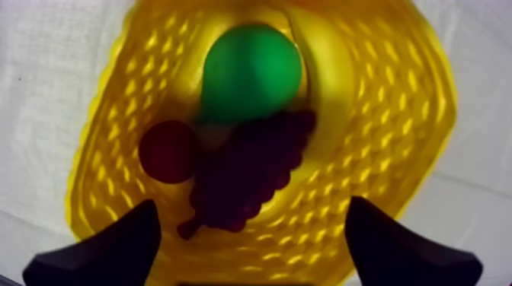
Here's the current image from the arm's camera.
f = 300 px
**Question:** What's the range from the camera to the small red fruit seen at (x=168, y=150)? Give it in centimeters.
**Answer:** Its depth is about 19.7 centimeters.

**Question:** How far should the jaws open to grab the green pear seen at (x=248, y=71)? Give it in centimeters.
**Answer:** 6.5 centimeters, roughly.

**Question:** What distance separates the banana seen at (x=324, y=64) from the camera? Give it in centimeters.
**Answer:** Its depth is about 21.1 centimeters.

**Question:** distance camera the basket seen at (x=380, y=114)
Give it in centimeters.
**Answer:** Looks like 20.5 centimeters.

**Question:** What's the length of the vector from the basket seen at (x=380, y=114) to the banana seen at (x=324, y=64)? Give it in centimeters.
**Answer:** Best guess: 5.6 centimeters.

